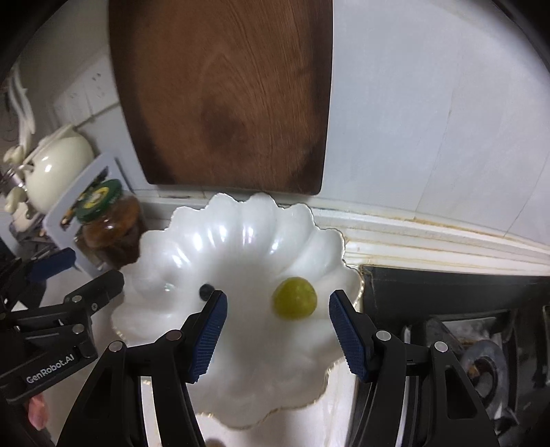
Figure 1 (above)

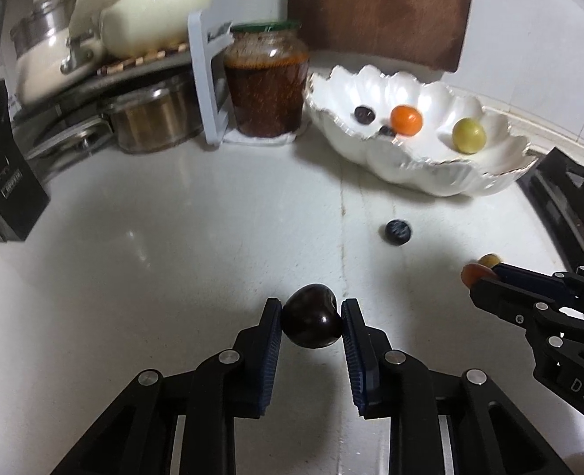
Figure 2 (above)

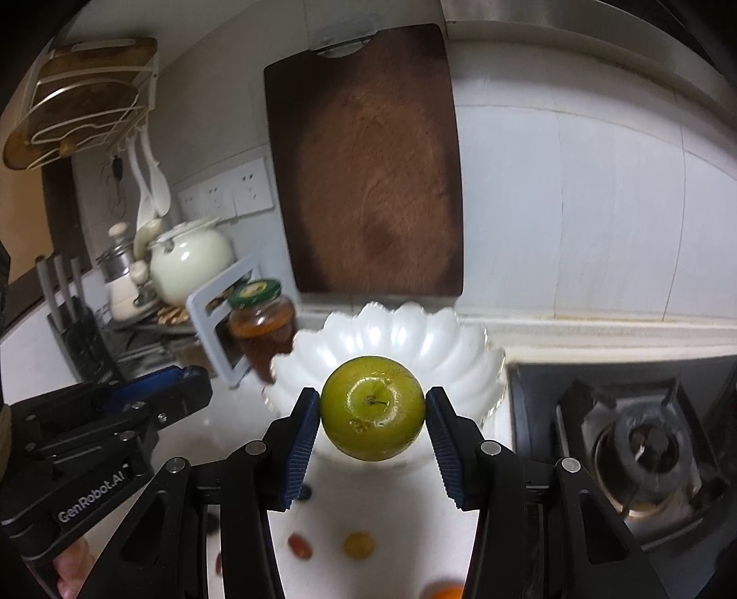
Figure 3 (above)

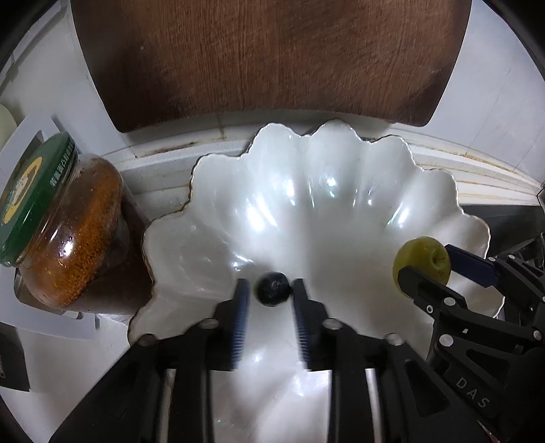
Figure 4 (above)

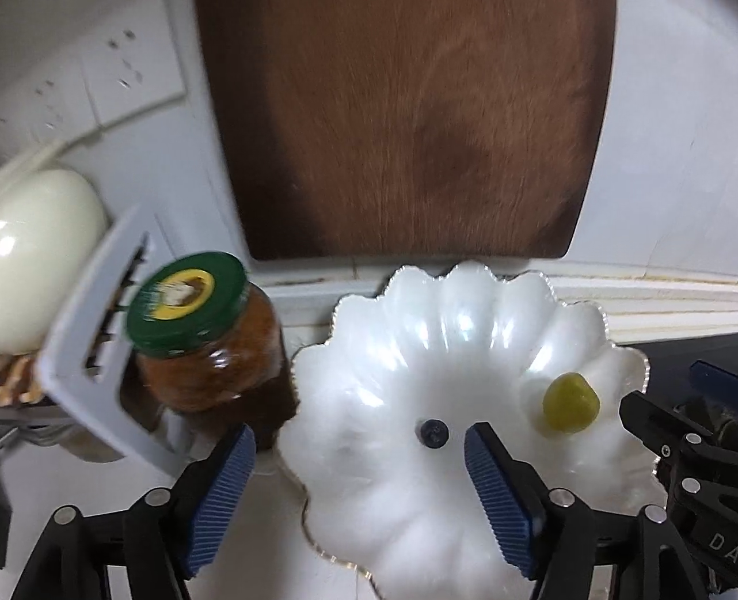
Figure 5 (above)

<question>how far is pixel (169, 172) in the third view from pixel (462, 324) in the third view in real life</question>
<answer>Around 661 mm</answer>
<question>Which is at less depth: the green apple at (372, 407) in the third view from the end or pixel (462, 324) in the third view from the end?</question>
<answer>The green apple at (372, 407) in the third view from the end</answer>
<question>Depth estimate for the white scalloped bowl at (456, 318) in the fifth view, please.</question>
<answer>Around 315 mm</answer>
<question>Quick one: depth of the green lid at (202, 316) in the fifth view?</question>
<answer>Around 172 mm</answer>
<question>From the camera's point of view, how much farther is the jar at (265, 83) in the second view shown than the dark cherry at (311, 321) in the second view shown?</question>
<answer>Around 153 mm</answer>
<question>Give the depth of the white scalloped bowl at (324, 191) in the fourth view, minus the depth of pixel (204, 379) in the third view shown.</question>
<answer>56 mm</answer>
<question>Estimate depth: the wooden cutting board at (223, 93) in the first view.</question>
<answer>Around 173 mm</answer>
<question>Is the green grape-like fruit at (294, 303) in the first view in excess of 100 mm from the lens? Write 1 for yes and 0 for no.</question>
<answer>1</answer>
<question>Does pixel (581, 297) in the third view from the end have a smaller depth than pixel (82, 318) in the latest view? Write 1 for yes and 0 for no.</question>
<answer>0</answer>
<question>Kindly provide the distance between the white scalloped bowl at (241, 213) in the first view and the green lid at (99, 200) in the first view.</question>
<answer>Around 202 mm</answer>
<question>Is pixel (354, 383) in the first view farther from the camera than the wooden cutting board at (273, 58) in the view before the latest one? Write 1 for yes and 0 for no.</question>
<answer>1</answer>
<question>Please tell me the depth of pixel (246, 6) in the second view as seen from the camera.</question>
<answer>Around 302 mm</answer>
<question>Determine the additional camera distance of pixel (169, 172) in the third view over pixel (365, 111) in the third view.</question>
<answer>Around 150 mm</answer>
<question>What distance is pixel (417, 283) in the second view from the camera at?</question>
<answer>Around 185 mm</answer>
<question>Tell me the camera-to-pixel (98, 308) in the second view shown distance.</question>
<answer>Around 175 mm</answer>
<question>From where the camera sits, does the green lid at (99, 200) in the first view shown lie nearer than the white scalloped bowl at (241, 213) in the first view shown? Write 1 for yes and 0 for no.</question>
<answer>1</answer>
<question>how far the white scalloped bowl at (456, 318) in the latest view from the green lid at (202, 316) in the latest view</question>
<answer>Around 221 mm</answer>
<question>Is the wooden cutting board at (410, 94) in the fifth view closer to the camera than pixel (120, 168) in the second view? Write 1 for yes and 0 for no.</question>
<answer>1</answer>
